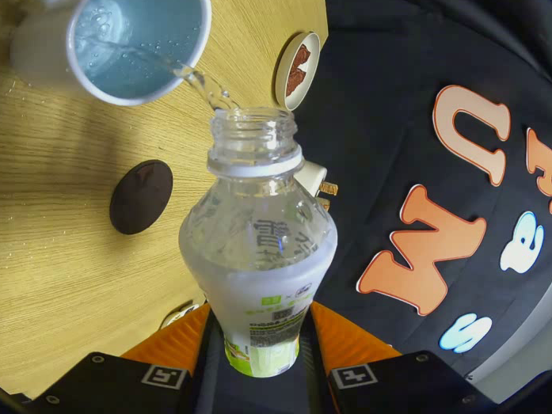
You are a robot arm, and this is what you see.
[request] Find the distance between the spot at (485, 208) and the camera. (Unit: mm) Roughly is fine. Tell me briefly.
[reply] The distance from the camera to the spot at (485, 208) is 578 mm.
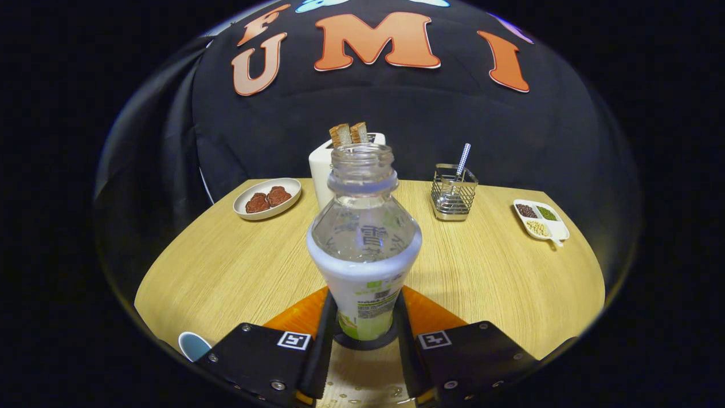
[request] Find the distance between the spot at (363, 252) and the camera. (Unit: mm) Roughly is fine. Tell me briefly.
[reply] The distance from the camera to the spot at (363, 252) is 75 mm.
